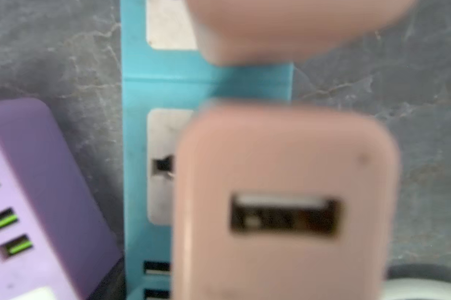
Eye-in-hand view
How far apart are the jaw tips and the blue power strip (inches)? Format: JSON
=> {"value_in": 2.7}
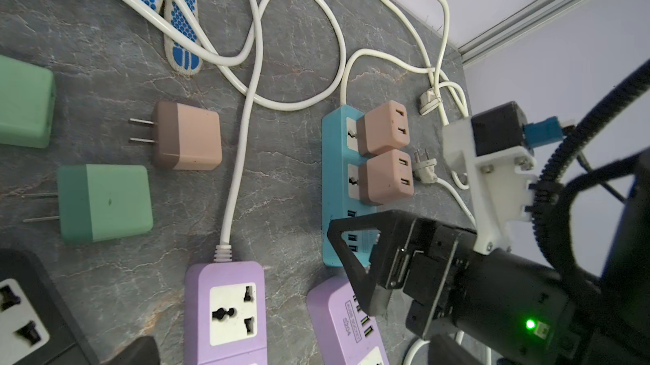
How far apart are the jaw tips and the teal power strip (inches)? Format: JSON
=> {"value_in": 8.3}
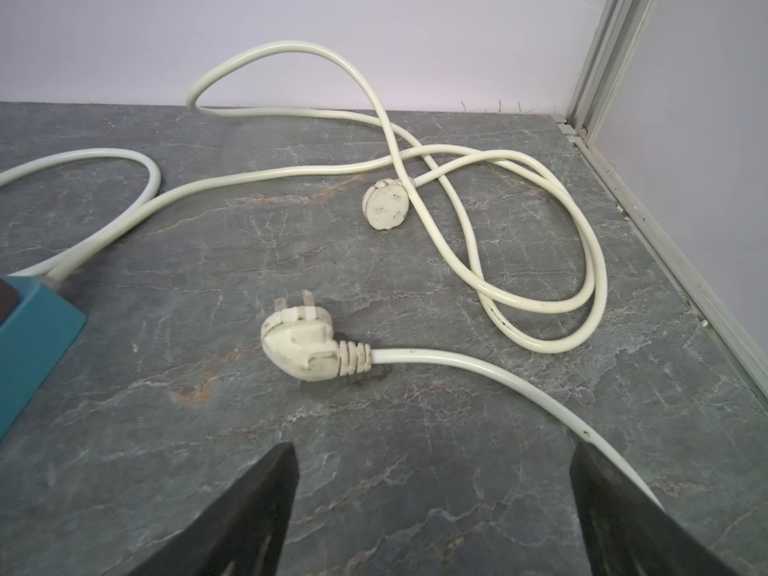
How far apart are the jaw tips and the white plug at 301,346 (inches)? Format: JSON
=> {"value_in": 3.6}
